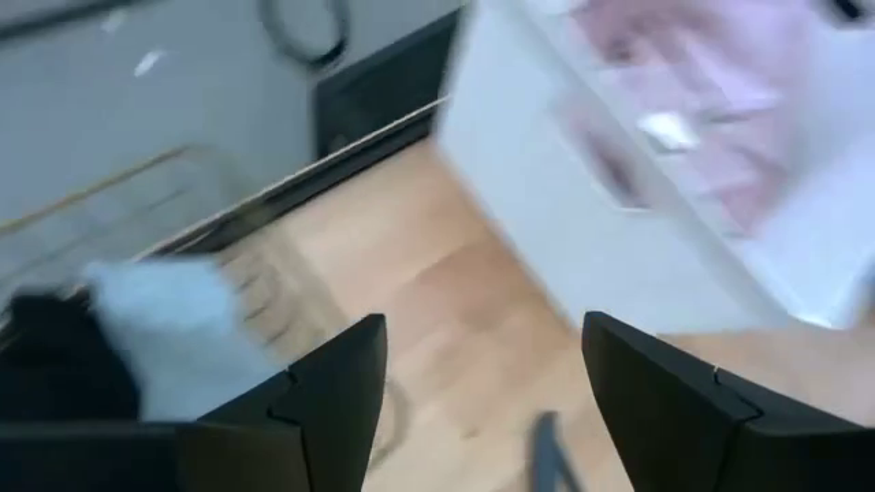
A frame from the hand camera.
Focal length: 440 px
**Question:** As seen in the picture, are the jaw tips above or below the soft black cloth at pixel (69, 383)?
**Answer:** above

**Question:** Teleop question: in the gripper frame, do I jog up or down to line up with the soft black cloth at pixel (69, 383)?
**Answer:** down

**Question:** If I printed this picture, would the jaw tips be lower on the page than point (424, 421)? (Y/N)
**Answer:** N

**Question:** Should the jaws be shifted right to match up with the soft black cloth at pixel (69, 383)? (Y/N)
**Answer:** N

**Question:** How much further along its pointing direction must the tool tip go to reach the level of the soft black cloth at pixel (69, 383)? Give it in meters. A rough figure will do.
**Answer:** 0.10 m

